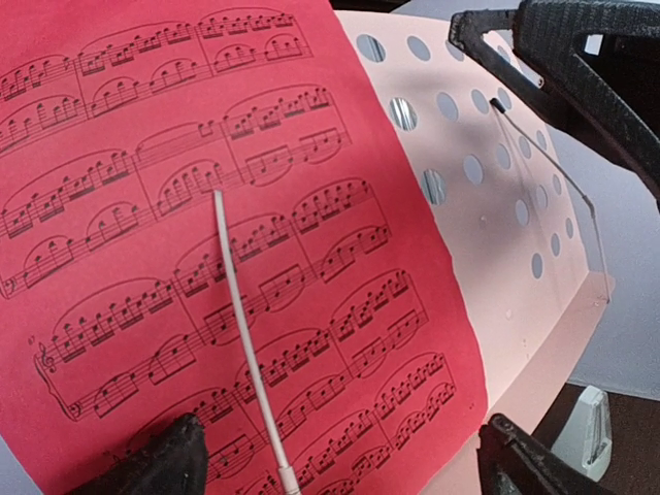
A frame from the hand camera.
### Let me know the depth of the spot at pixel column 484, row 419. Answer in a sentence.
The image puts the spot at pixel column 484, row 419 at a depth of 19.0cm.

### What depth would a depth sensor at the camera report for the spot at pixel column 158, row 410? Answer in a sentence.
The spot at pixel column 158, row 410 sits 10.1cm from the camera.

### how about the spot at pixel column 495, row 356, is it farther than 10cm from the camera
yes

